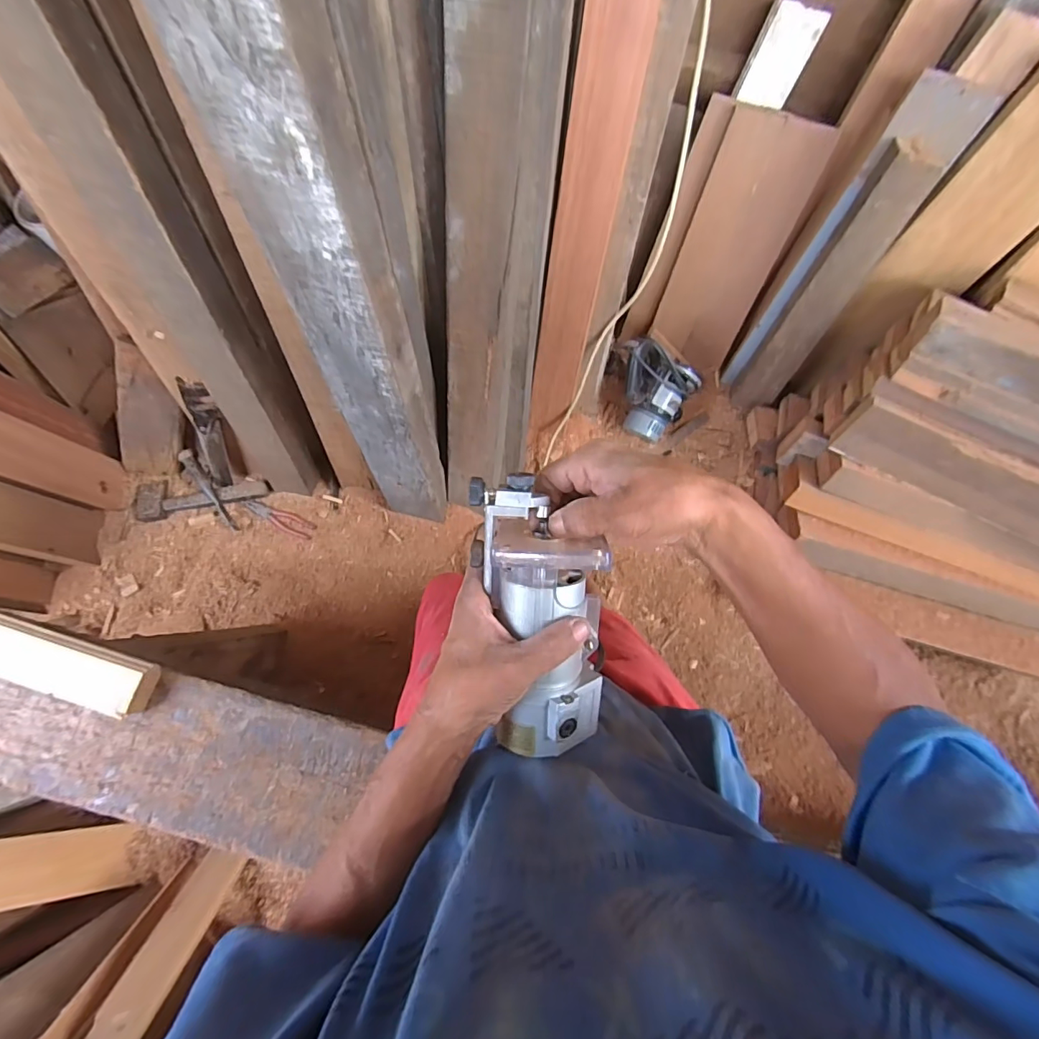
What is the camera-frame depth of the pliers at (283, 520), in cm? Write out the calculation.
Edges: (245, 501), (313, 535)
Real span across the line of sight ≈ 19.9 cm
Span in pixels = sqrt((313 - 245)^2 + (535 - 501)^2) = 76 px
Focal length ≈ 500 px
Depth = focal length * real span / span in pixels = 500 * 19.9 / 76 = 130.9 cm
